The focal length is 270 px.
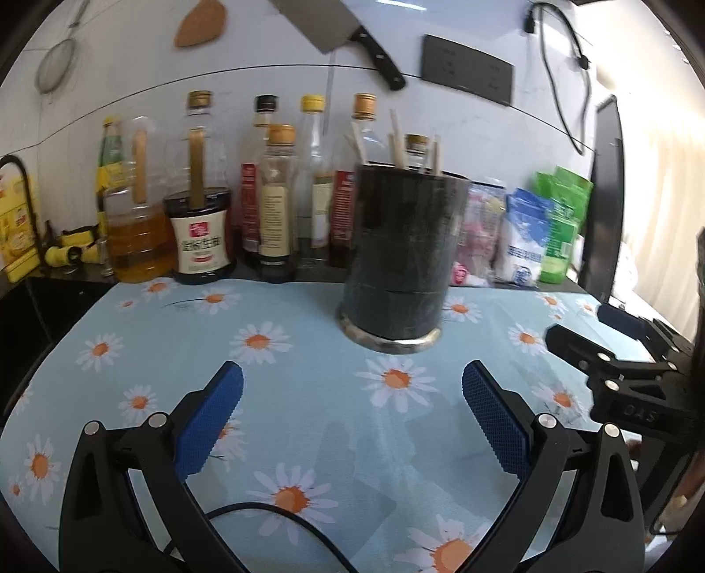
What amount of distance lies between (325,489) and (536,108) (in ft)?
2.030

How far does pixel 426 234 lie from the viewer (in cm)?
20.4

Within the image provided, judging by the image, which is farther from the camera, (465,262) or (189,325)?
(465,262)

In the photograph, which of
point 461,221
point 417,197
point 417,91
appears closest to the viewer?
point 417,197

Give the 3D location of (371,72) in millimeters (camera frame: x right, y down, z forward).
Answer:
(30, -326, 320)

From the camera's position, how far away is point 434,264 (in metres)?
0.218

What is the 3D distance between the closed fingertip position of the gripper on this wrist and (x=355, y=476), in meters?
0.085

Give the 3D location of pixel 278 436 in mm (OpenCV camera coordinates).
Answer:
(-50, 102, 161)

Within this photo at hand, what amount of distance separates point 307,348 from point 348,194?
0.708 ft

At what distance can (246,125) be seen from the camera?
34.7 centimetres

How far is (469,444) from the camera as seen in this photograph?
0.162 meters

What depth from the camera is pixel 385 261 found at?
221mm

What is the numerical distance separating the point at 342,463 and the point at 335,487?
0.019 m

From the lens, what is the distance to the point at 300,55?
298mm

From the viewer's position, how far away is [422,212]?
195 mm

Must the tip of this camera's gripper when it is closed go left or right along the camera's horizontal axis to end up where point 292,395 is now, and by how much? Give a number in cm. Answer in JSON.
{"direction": "left", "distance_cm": 4.6}

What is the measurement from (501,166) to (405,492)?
0.494 m

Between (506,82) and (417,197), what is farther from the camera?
(506,82)

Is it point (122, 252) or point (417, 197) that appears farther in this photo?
point (122, 252)

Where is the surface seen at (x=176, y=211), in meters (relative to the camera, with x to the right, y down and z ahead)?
(-0.216, -0.093, 0.278)

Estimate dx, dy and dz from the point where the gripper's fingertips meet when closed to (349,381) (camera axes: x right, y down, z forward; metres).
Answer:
(-0.001, 0.043, 0.086)

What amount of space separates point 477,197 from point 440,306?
0.652ft

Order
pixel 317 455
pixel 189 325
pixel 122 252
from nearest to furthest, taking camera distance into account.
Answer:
pixel 317 455 < pixel 189 325 < pixel 122 252

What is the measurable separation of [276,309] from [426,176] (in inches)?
8.25

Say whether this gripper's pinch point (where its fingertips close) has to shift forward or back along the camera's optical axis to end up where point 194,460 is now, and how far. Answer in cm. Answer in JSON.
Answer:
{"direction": "back", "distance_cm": 6.9}

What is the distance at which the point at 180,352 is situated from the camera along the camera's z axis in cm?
21.6

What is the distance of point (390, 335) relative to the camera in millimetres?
250
